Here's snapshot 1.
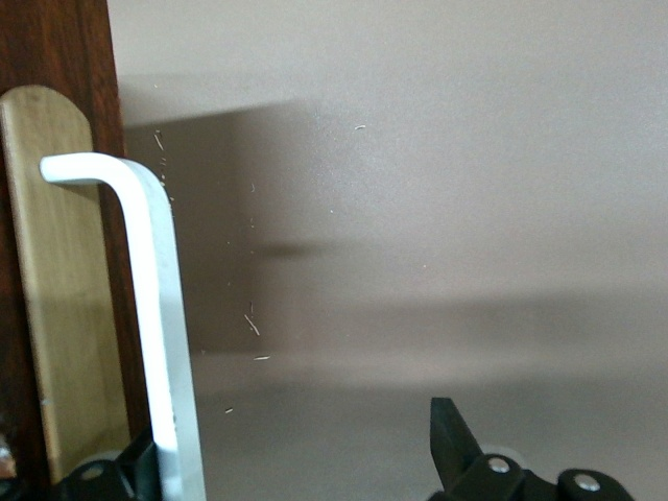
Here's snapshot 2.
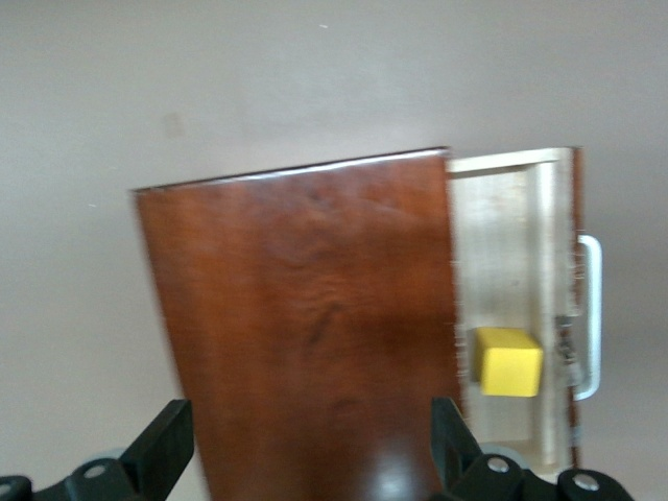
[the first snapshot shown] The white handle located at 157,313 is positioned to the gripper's left.
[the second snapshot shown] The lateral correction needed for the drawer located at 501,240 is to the right.
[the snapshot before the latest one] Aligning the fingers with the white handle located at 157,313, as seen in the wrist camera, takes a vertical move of 2.0 inches up.
